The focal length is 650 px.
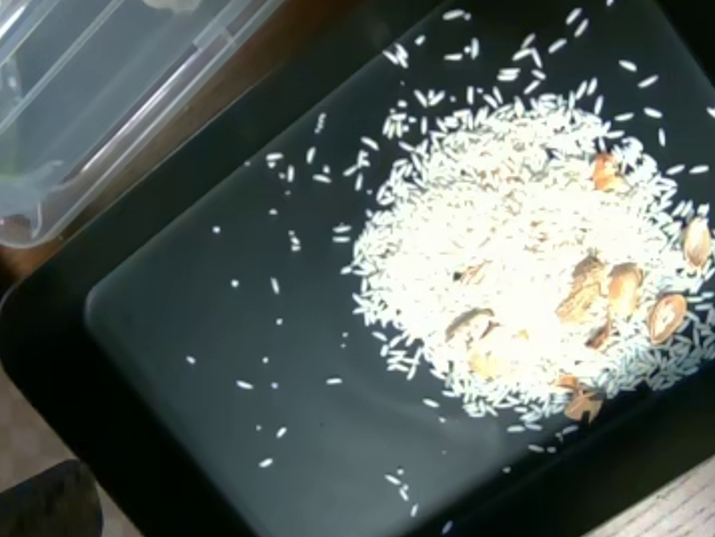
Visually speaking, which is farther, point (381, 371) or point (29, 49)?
point (381, 371)

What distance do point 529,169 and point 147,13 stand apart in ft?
0.448

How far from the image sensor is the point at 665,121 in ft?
0.733

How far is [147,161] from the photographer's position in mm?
259

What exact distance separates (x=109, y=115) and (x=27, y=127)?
4.6cm

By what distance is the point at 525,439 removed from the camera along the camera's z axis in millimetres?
250

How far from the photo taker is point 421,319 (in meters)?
0.248

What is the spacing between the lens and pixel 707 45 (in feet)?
0.690

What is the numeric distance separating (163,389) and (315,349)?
0.218 ft

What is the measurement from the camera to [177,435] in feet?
0.895

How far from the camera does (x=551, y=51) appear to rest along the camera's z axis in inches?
8.91

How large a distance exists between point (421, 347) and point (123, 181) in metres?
0.133

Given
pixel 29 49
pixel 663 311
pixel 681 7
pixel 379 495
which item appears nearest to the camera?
pixel 29 49

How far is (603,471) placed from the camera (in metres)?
0.232

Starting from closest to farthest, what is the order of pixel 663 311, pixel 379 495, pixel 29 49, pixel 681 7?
1. pixel 29 49
2. pixel 681 7
3. pixel 663 311
4. pixel 379 495

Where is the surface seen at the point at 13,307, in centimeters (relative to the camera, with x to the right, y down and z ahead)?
(-12.4, 1.4, 24.6)

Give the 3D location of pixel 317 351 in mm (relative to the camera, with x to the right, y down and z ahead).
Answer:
(-15, 33, 257)

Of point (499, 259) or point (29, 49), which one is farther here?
point (499, 259)

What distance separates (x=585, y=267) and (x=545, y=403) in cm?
5.5

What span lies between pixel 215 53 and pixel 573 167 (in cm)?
13.9

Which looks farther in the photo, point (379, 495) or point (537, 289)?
point (379, 495)

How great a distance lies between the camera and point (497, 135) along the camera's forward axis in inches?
9.19

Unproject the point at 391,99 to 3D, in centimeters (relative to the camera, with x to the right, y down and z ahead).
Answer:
(1.3, -6.1, 23.8)
